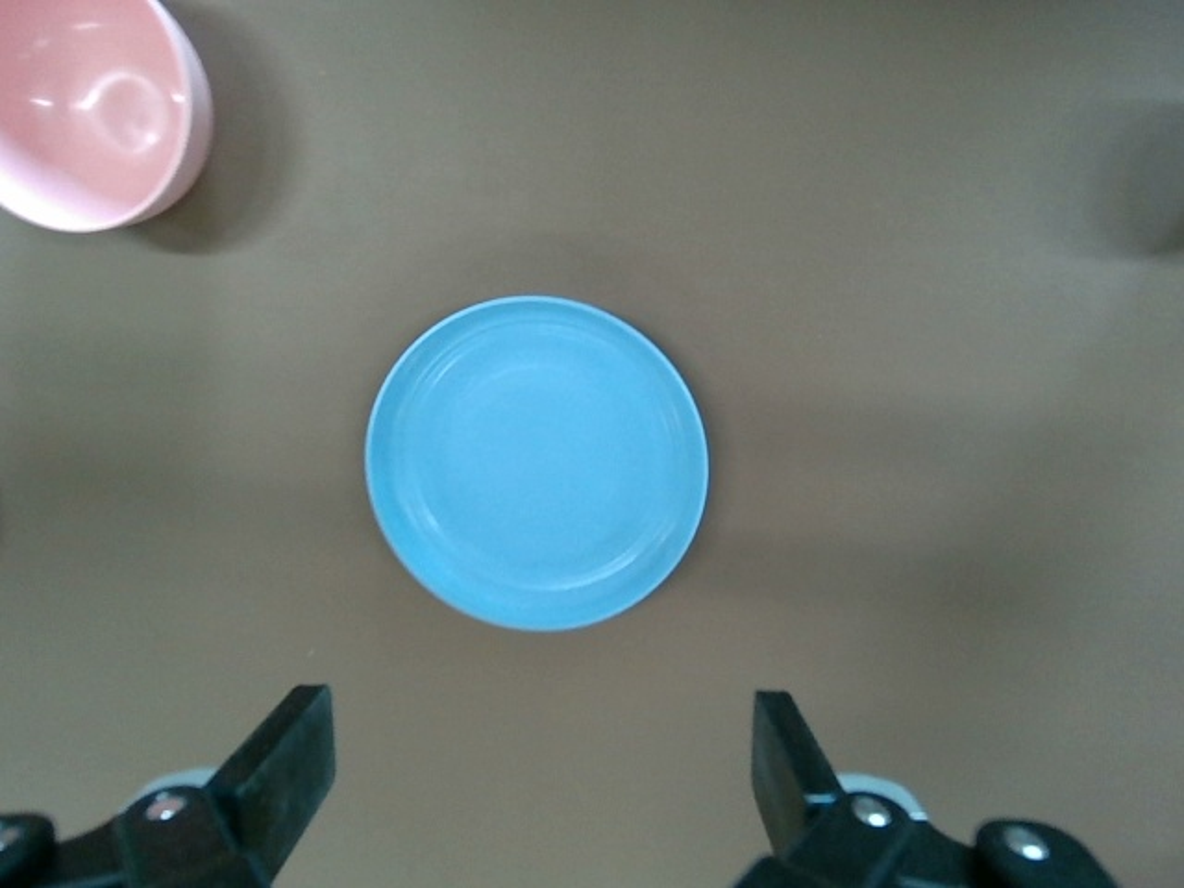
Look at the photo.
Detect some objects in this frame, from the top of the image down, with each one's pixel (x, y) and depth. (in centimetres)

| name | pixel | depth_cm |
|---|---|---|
| pink bowl | [106, 106] | 39.8 |
| blue plate | [535, 463] | 43.5 |

